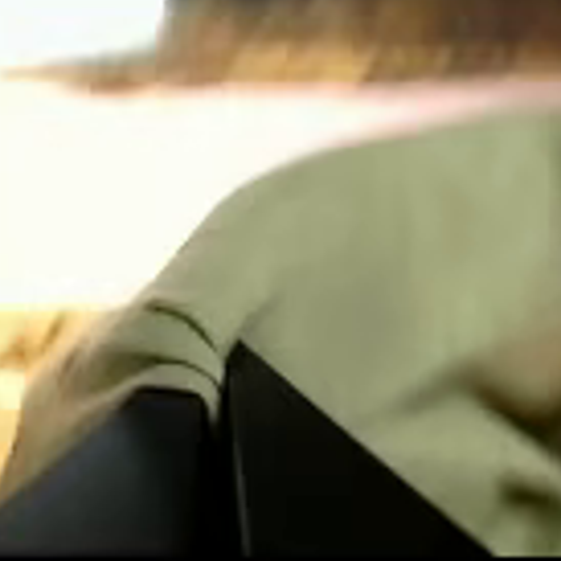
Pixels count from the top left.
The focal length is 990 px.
### The spot at pixel (x=141, y=6) — depth? Reply in plain English.
About 21.3 inches from the camera.

### Depth estimate for the spot at pixel (x=260, y=42), please. Reply in plain English.
Its depth is about 22.5 inches.

### how far away is the spot at pixel (x=251, y=149) from the camera in this shot
Reply in plain English.
About 22.1 inches.

### Please compute the straight-line distance between the spot at pixel (x=71, y=292) and the spot at pixel (x=260, y=42). Reply in plain English.
That's roughly 7.4 inches.

### Please report the distance between the lens and the spot at pixel (x=174, y=128). Reply in plain English.
21.3 inches or so.

### The spot at pixel (x=71, y=292) — depth? Reply in plain English.
Approximately 19.6 inches.

### Check: the spot at pixel (x=63, y=276) nearer than 14 inches to camera?
No.

### i need the depth for the spot at pixel (x=96, y=133)
Reply in plain English.
Depth: 20.6 inches.

